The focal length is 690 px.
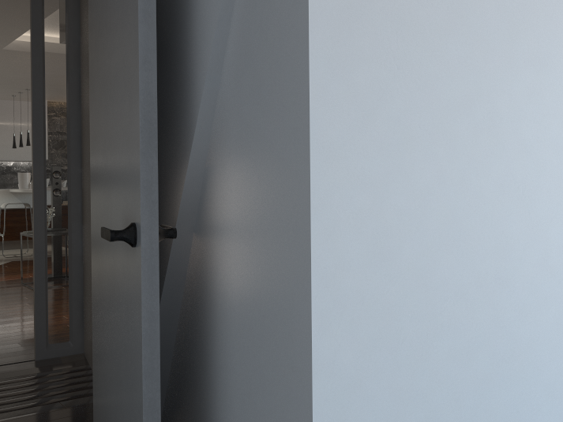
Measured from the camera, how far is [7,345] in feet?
16.6

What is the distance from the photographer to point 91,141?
2.50 m

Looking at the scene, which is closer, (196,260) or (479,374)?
(479,374)

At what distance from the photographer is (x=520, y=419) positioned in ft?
4.55

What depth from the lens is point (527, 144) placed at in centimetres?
137

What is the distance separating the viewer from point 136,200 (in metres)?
1.73

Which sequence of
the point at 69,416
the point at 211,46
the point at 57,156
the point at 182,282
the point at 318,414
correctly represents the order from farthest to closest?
the point at 57,156, the point at 69,416, the point at 182,282, the point at 211,46, the point at 318,414

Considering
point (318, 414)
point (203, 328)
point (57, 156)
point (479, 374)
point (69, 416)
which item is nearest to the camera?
point (318, 414)

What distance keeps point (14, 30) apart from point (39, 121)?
8.74 feet

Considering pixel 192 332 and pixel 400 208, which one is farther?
pixel 192 332

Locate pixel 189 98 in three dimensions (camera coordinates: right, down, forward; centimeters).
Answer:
(-23, -28, 179)

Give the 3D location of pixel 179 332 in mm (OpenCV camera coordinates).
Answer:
(-297, 361, 2157)

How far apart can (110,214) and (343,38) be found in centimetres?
115

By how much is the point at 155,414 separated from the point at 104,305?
25.3 inches

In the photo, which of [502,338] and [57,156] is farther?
[57,156]

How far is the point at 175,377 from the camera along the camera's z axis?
2220mm

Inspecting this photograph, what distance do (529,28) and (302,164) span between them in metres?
0.57

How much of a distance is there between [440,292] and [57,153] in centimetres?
377

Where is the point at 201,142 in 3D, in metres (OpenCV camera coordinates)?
(-0.20, -0.17, 1.79)

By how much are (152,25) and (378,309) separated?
88 centimetres

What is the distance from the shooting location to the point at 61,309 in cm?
468

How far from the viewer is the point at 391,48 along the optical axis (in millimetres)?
1243

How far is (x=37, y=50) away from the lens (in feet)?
14.9
